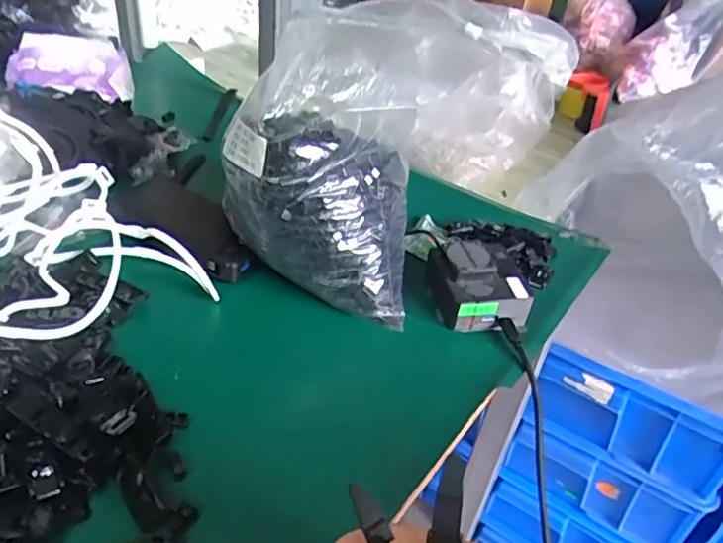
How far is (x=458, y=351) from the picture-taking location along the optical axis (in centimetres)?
49.7

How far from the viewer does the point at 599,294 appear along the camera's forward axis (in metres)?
0.989

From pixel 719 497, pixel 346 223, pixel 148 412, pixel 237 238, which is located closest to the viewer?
pixel 148 412

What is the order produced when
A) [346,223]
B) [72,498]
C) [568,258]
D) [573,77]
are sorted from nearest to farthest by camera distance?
1. [72,498]
2. [346,223]
3. [568,258]
4. [573,77]

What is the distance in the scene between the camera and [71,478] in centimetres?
34.4

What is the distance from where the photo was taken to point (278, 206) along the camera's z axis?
447 mm

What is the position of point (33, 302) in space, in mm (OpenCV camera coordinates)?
(-252, 24, 460)

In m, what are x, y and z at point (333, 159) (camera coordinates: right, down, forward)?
(-0.022, -0.086, 0.456)

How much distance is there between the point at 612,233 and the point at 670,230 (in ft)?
0.278

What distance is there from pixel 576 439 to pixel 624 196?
14.05 inches

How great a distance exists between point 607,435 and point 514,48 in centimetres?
64.2

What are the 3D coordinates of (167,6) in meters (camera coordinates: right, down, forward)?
(-0.447, -0.611, 1.380)

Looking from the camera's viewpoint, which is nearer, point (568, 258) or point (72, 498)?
point (72, 498)

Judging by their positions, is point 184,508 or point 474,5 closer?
point 184,508

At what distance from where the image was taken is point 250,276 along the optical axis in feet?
1.730

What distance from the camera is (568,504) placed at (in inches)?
36.07

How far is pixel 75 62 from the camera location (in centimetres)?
77.1

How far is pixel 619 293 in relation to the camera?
0.982 metres

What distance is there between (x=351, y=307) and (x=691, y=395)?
500mm

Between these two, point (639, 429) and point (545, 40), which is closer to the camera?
point (639, 429)

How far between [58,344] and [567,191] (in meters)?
0.572

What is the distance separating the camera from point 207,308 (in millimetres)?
501

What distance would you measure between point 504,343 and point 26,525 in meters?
0.351
